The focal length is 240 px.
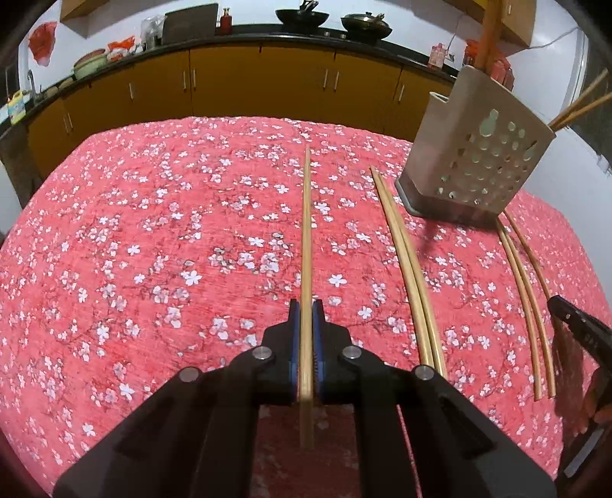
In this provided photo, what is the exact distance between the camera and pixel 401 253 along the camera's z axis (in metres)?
0.16

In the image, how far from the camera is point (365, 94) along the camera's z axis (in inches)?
41.65

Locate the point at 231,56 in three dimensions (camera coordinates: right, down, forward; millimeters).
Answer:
(-373, -976, 847)

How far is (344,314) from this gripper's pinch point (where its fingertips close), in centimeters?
2.4

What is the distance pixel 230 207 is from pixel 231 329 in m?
0.10

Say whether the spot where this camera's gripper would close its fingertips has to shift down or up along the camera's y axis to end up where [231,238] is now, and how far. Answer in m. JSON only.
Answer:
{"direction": "up", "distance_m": 0.042}

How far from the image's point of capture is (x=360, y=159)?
246 millimetres

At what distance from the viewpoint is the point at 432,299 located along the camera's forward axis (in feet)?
0.48

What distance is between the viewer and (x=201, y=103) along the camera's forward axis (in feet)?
3.39

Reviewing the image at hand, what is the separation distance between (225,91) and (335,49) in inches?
24.36

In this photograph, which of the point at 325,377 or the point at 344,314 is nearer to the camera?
the point at 325,377

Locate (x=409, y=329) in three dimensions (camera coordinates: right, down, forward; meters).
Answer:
(0.065, 0.049, 0.130)

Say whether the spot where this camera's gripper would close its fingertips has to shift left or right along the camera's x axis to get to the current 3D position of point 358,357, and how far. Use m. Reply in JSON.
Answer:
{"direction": "right", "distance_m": 0.019}

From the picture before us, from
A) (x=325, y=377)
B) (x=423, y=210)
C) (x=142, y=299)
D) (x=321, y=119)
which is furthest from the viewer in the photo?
(x=321, y=119)

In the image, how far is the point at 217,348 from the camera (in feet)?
0.36

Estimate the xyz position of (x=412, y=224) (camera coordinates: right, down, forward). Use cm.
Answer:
(9.4, -2.3, 19.1)

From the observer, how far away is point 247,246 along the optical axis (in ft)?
0.50

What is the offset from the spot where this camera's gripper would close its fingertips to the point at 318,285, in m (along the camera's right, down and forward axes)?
(0.008, -0.013, 0.011)

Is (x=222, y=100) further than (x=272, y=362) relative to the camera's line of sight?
Yes

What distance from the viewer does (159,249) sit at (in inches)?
5.56

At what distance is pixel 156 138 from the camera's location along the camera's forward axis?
240mm

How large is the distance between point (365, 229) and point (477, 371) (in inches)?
5.45

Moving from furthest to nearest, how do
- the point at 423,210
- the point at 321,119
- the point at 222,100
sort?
1. the point at 321,119
2. the point at 222,100
3. the point at 423,210

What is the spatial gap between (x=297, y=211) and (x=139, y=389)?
164 mm

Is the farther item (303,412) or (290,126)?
(290,126)

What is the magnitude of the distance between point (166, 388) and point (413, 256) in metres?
0.17

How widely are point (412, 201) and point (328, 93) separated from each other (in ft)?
3.86
